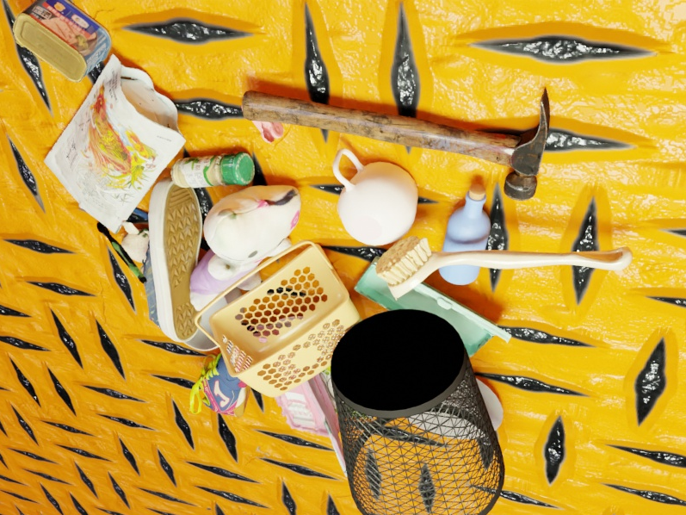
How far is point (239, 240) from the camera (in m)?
0.988
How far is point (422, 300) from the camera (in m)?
0.984
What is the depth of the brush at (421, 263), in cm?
86.2
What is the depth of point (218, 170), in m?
0.982
